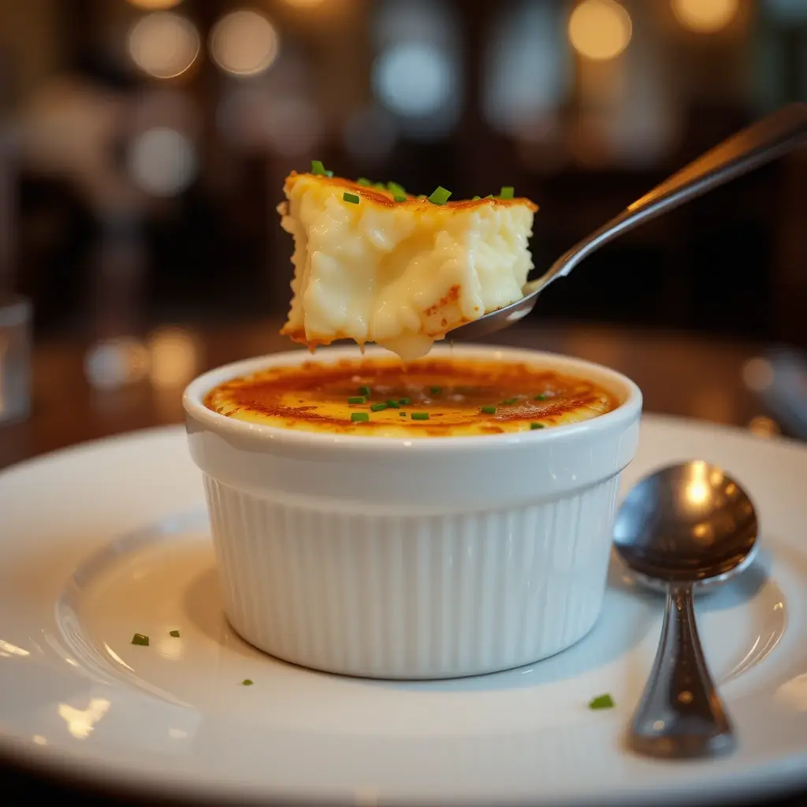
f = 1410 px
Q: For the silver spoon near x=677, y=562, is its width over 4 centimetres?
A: Nope
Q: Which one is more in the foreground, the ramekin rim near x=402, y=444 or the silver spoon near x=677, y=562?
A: The ramekin rim
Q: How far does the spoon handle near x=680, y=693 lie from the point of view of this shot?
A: 23.5 centimetres
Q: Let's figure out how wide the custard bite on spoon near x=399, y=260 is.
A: 4.9 centimetres
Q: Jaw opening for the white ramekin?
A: 7.8 centimetres
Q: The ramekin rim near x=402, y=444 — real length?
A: 9.1 centimetres
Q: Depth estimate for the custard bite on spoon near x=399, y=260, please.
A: 29.4 centimetres
